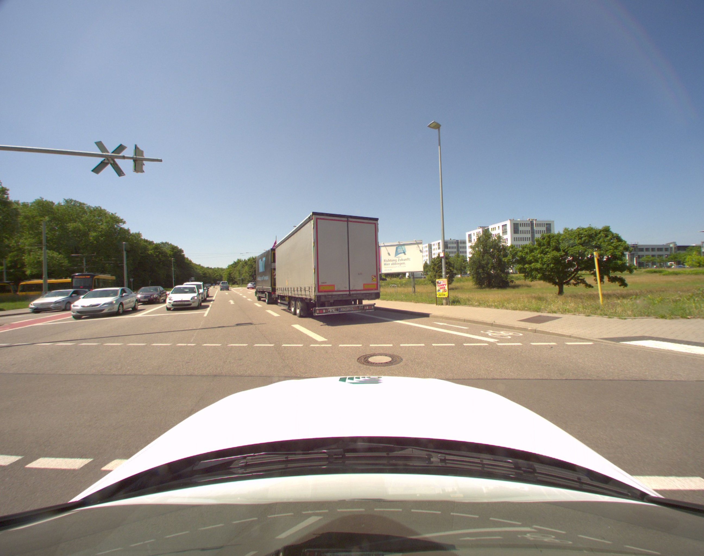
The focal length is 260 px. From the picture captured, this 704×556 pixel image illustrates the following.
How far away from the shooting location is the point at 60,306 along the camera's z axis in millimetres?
18610

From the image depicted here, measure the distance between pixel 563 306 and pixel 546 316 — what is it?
1.32 m

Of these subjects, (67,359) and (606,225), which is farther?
(606,225)

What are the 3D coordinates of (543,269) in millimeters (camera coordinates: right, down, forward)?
(17313, -586, 24509)

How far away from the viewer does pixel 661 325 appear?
20.6ft

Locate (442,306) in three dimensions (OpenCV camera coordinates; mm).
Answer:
(4049, 1373, 12410)

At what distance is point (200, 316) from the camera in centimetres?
1244

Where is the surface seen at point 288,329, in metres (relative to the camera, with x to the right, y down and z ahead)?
(-2.21, 1.69, 8.51)

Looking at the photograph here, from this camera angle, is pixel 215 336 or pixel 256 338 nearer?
pixel 256 338

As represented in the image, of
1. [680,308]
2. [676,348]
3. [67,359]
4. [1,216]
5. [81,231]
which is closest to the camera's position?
[676,348]

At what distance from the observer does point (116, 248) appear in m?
70.1

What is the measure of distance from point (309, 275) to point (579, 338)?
7510 mm

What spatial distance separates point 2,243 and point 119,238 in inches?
1240

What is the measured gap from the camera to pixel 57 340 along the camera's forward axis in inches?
303

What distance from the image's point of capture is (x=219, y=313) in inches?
548

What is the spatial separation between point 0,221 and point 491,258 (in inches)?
2942

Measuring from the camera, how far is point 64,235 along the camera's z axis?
199ft

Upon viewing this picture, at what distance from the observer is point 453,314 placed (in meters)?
9.68

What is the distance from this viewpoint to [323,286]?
8571 millimetres

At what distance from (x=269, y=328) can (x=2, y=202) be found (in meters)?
52.1

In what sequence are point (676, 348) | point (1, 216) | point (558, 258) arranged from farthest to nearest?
point (1, 216), point (558, 258), point (676, 348)

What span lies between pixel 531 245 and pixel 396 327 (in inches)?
957

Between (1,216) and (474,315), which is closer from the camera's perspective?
(474,315)
